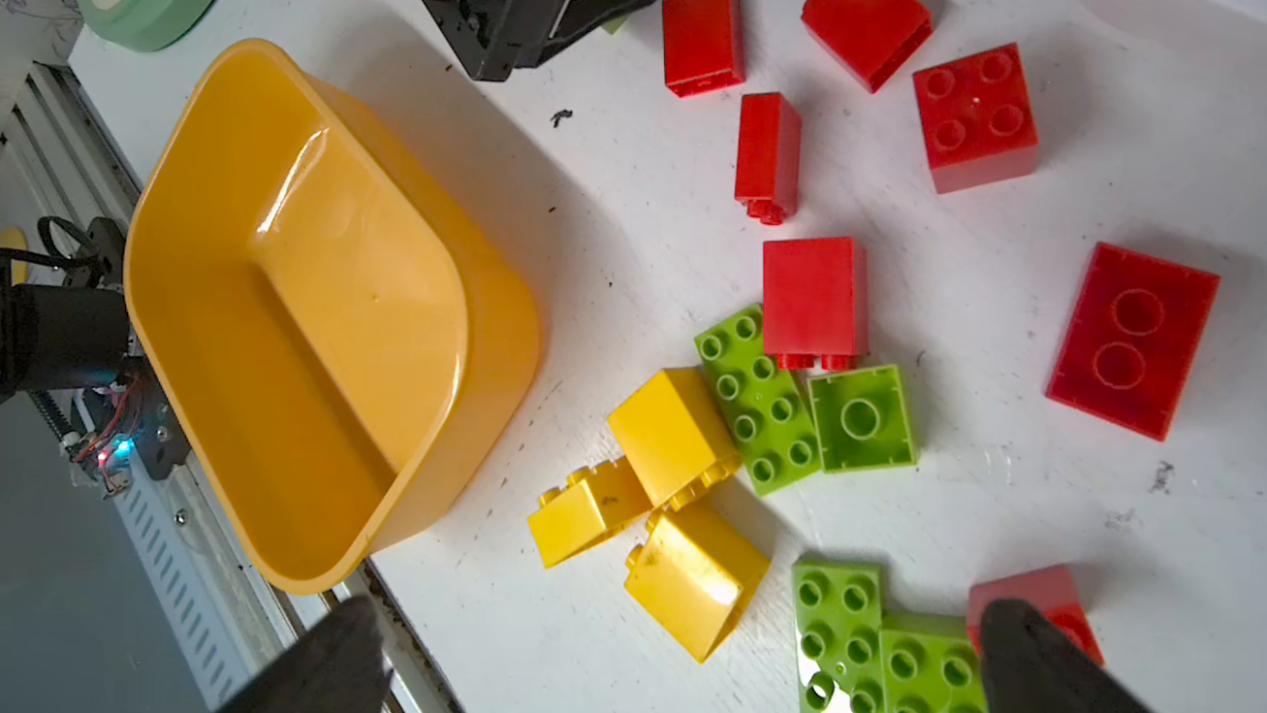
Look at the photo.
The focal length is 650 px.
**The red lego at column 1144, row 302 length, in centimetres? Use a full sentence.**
Based on the photo, the length of the red lego at column 1144, row 302 is estimated at 4.8 centimetres.

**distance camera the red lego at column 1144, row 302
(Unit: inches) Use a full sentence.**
The camera is separated from the red lego at column 1144, row 302 by 7.8 inches.

